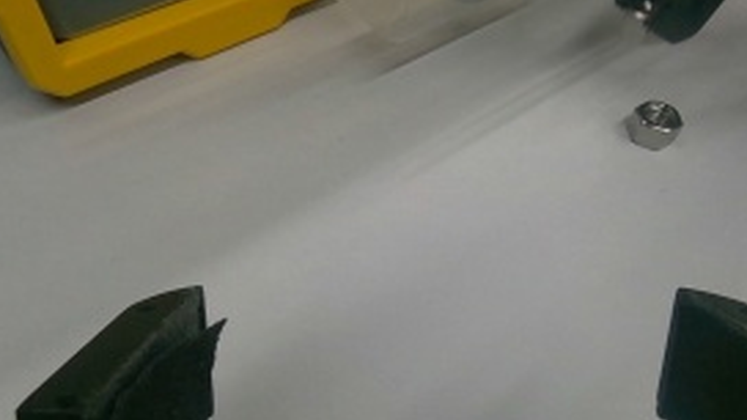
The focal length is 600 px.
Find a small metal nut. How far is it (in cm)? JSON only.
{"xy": [652, 122], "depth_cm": 28.5}
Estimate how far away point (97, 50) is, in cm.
27.1
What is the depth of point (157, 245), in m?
0.243
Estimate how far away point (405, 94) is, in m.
0.302
